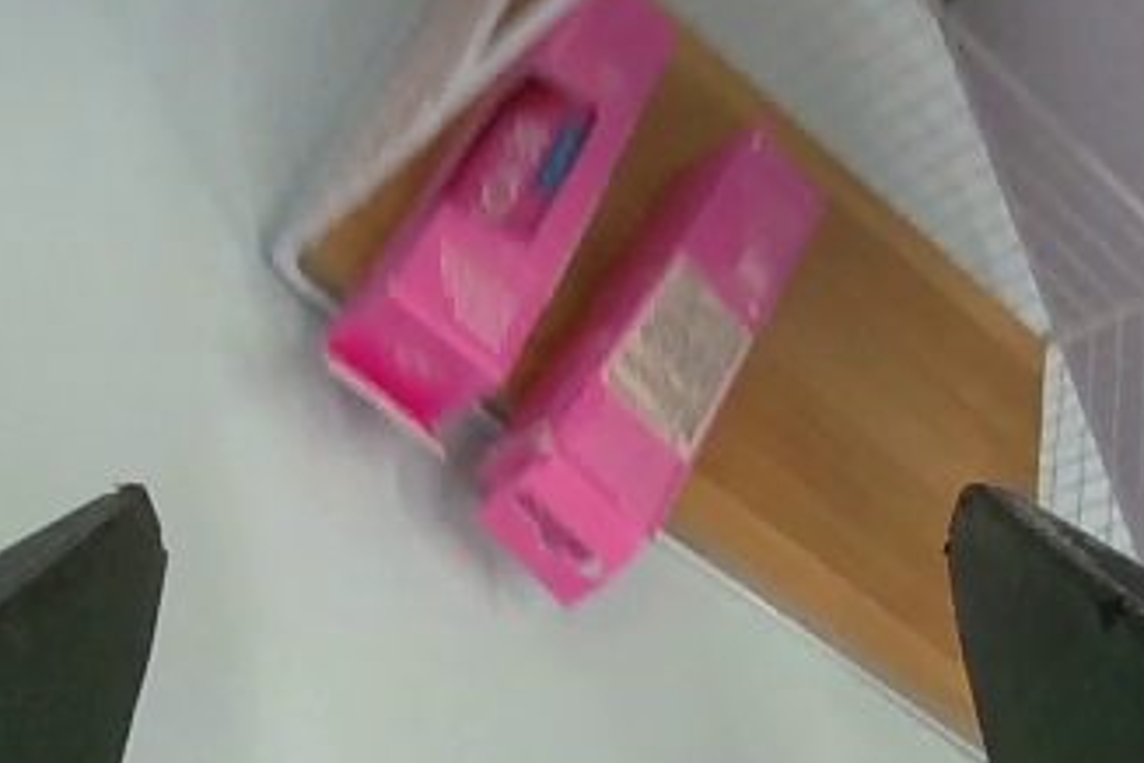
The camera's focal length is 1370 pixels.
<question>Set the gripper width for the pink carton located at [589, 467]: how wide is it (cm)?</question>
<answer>approx. 4.3 cm</answer>
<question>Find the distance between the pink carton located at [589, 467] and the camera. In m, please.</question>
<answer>approx. 0.342 m</answer>
